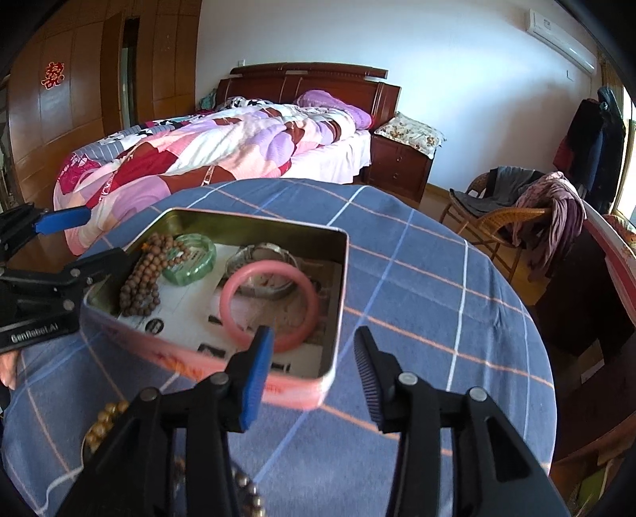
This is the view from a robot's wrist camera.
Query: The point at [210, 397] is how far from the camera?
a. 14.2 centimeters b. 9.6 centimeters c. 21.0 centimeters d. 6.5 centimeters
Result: d. 6.5 centimeters
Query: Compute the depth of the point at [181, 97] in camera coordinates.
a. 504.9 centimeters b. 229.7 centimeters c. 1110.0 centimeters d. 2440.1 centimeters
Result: b. 229.7 centimeters
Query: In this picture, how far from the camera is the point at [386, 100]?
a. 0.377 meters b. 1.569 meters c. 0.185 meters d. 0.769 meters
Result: b. 1.569 meters
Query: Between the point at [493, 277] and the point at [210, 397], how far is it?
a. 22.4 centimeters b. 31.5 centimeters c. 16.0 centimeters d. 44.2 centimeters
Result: b. 31.5 centimeters
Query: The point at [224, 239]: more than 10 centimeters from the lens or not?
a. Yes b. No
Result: a. Yes
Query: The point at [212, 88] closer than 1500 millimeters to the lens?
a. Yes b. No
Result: b. No
